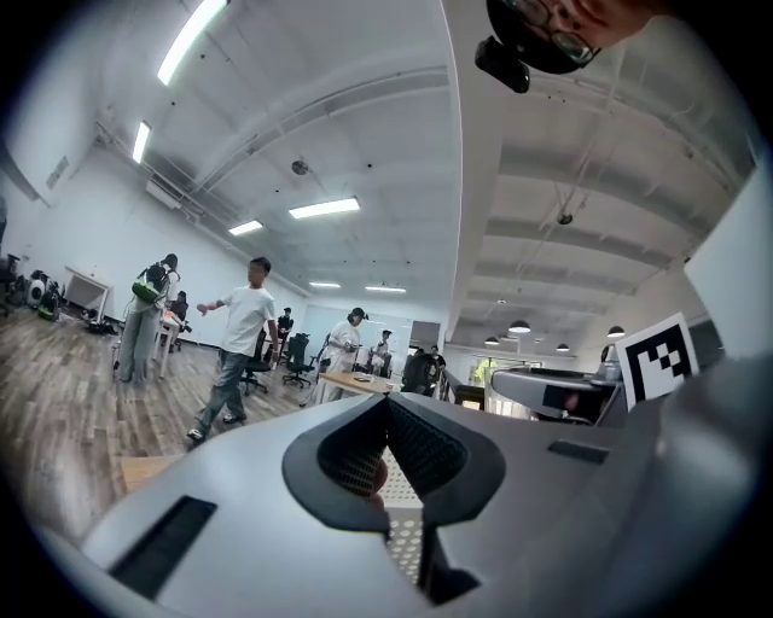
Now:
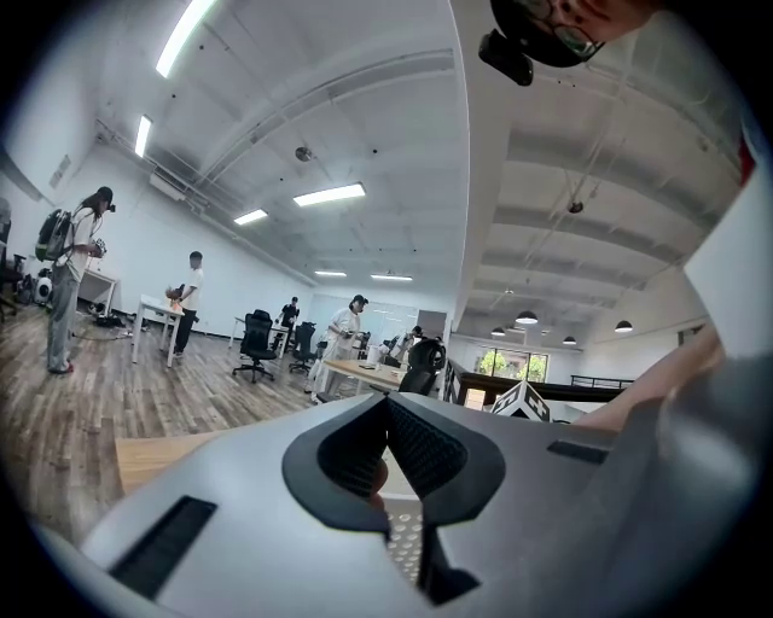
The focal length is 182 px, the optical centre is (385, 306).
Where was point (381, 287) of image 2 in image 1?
[374, 298]
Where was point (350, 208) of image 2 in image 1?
[345, 220]
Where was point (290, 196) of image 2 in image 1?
[286, 208]
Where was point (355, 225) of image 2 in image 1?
[350, 237]
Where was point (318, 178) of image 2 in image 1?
[313, 191]
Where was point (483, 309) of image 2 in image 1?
[477, 319]
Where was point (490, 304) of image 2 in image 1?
[484, 314]
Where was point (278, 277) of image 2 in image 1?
[272, 287]
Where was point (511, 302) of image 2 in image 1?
[504, 311]
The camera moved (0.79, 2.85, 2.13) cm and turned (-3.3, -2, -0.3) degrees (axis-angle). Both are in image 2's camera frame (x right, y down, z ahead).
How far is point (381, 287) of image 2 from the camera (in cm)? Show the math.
In image 1: (374, 298)
Lens distortion: small
Corrected for the turn = (374, 298) rotated by (3.3, 2, 0.3) degrees = (380, 287)
Parallax in x = 380 - 381 = -1 px, too small to triangulate
Estimated depth ~ 610.6 cm
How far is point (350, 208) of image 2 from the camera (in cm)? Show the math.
In image 1: (345, 220)
Lens distortion: too large to triangulate
Estimated depth ~ 361.6 cm
